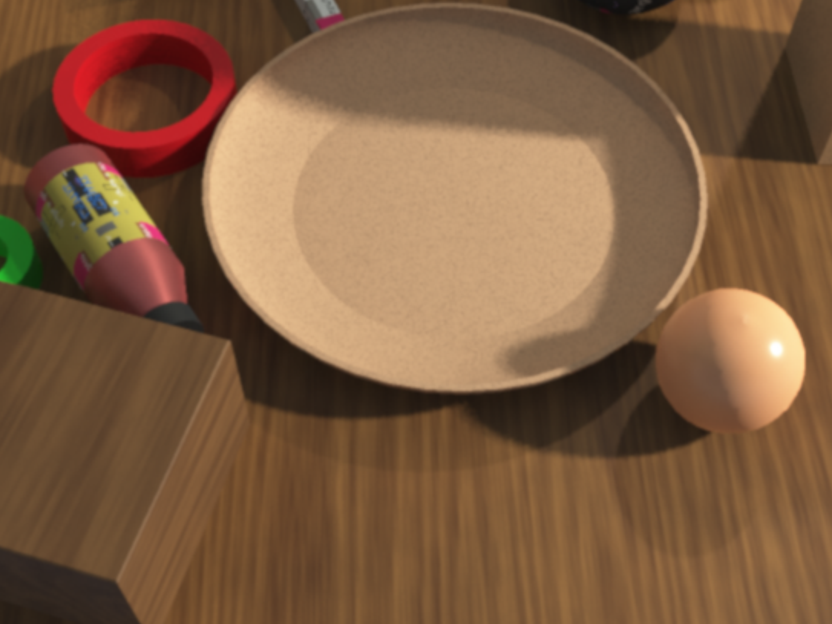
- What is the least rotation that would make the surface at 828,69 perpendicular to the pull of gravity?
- 90 degrees
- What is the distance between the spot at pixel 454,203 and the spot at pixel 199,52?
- 7 inches
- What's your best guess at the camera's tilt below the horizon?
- 56 degrees
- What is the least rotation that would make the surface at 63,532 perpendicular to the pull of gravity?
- 0 degrees
